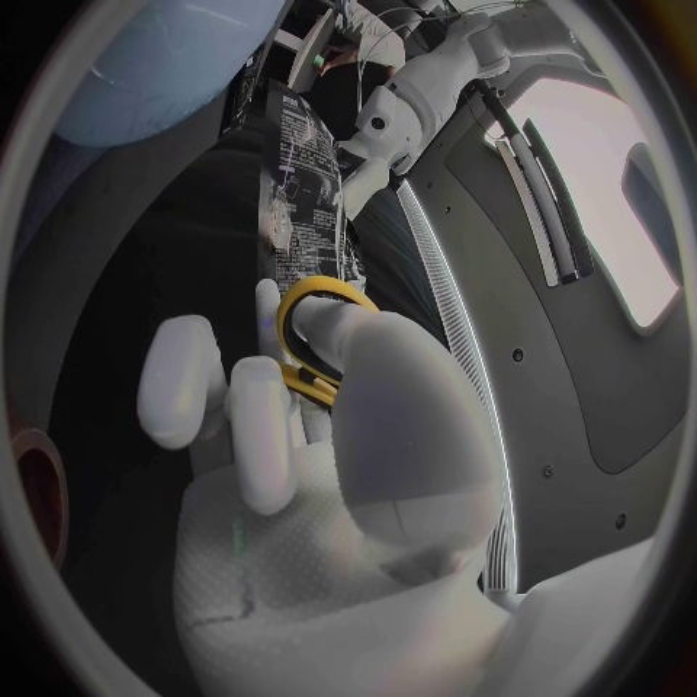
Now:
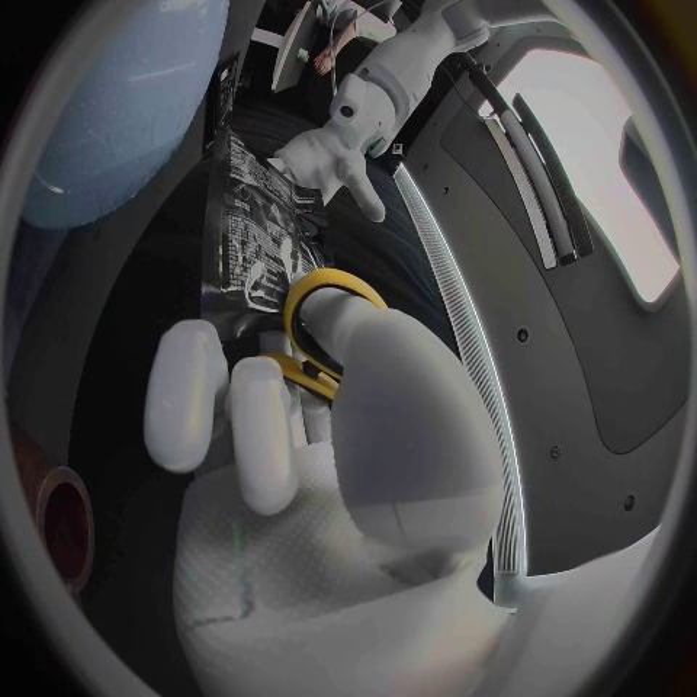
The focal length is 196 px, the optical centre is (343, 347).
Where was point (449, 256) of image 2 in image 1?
[448, 274]
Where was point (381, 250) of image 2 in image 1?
[382, 262]
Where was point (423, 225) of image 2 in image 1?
[424, 242]
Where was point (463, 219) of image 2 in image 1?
[464, 239]
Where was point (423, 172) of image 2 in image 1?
[426, 190]
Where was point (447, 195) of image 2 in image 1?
[449, 214]
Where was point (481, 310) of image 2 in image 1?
[478, 328]
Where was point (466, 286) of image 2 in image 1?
[464, 305]
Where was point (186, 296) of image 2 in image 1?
[187, 283]
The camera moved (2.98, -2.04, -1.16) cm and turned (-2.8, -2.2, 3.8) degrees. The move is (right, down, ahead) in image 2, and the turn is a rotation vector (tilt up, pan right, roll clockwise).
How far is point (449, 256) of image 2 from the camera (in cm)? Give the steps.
In image 1: (448, 274)
Lens distortion: too large to triangulate
Depth by eye ≈ 150.7 cm
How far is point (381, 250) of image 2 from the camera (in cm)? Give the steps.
In image 1: (382, 262)
Lens distortion: too large to triangulate
Depth by eye ≈ 129.9 cm
